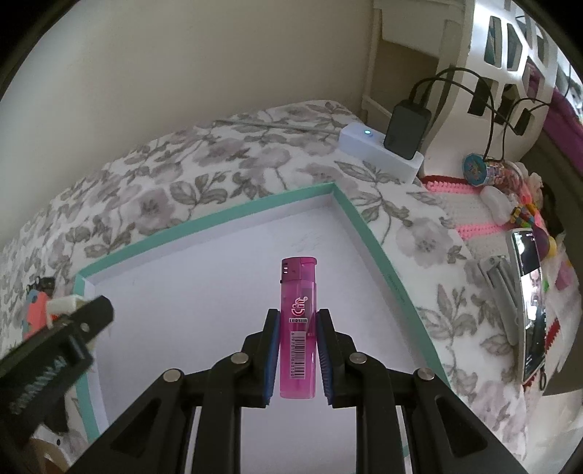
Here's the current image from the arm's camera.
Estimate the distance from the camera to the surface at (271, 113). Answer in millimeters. 343 millimeters
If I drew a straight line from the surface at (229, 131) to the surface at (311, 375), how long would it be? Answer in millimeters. 357 millimeters
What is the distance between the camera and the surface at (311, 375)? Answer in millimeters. 104 millimeters
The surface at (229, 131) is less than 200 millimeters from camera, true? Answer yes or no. no
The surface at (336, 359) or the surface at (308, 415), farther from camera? the surface at (308, 415)
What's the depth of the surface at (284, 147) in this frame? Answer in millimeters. 282 millimeters
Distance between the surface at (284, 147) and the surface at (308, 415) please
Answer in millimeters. 304 millimeters
